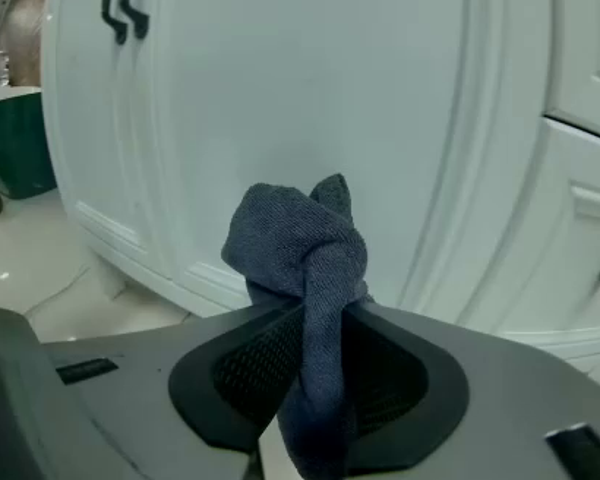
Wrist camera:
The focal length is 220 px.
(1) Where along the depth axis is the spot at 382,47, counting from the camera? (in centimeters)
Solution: 7.7 centimeters
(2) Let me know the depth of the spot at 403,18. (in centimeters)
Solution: 6.4 centimeters
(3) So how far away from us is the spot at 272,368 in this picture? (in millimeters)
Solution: 90 millimeters
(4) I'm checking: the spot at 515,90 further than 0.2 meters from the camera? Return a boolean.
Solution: false
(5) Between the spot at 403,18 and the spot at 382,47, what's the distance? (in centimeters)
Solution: 1.9 centimeters
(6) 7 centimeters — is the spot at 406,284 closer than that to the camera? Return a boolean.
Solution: false
